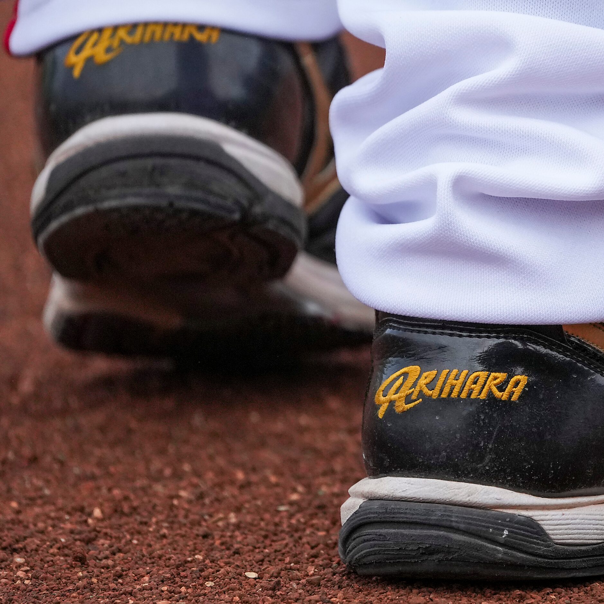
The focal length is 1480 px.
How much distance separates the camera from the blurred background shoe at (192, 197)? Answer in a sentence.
The distance between the lens and the blurred background shoe at (192, 197) is 55.9 centimeters.

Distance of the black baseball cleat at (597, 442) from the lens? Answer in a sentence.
The black baseball cleat at (597, 442) lies at roughly 47.0 centimeters from the camera.

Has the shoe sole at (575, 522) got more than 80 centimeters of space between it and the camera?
nope

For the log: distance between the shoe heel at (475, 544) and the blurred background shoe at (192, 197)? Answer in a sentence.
The Euclidean distance from the shoe heel at (475, 544) to the blurred background shoe at (192, 197) measures 19.1 centimeters.

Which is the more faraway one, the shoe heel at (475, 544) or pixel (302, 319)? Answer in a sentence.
For the shoe heel at (475, 544) versus pixel (302, 319), the deeper object is pixel (302, 319).

